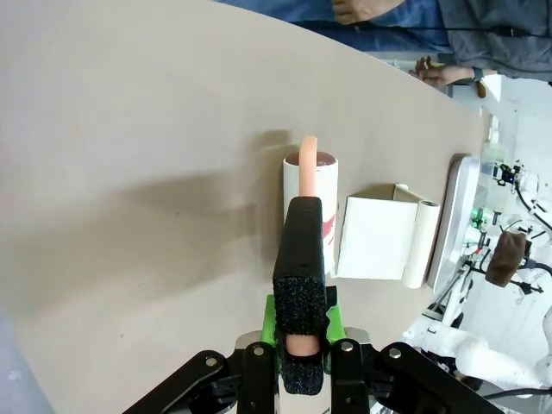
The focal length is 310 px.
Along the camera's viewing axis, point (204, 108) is 7.8 inches out.
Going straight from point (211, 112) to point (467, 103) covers 143.8 inches.
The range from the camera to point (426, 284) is 29.1 inches.
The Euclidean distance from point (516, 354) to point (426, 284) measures 146.1 inches.
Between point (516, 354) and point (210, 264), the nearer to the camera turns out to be point (210, 264).
